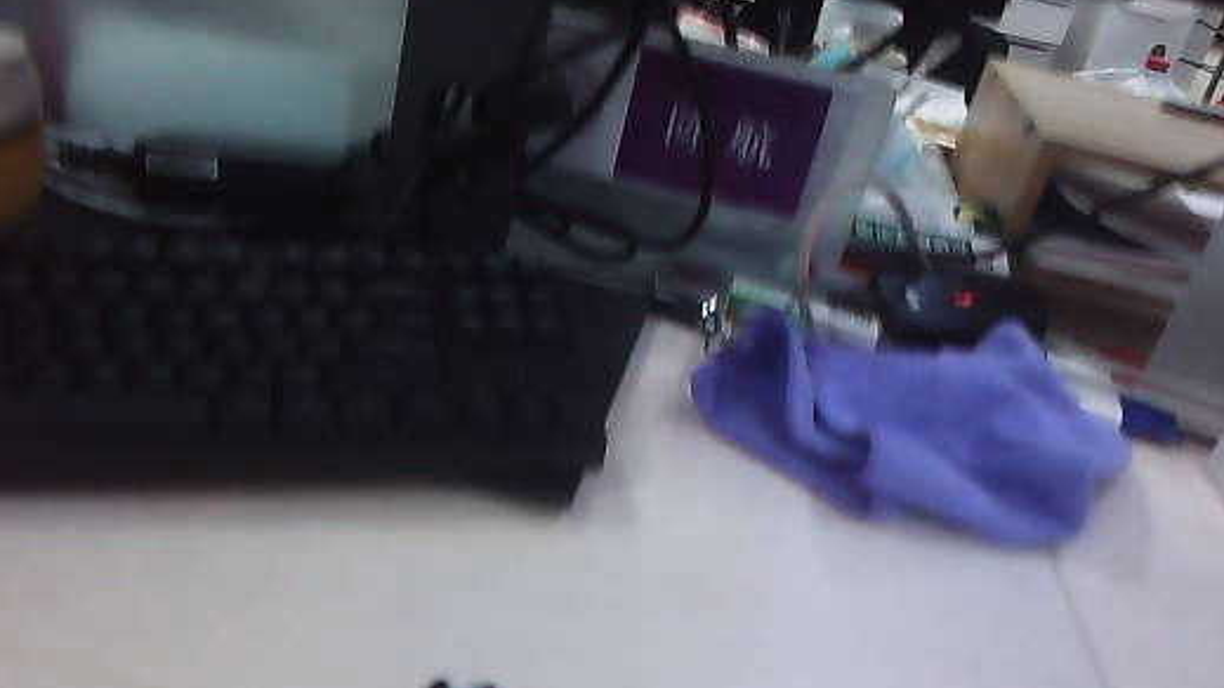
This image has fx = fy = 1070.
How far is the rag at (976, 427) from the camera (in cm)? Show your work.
Actual span ≈ 22.7 cm
Edge pixels: (696, 369), (1128, 459)
Span in the image = √((1128 - 696)² + (459 - 369)²) = 441 px
Depth = focal length × actual span / span in the image = 1070 × 22.7 / 441 = 55.1 cm
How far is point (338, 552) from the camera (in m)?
0.426
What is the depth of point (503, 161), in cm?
55.9
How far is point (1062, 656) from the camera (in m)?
0.453
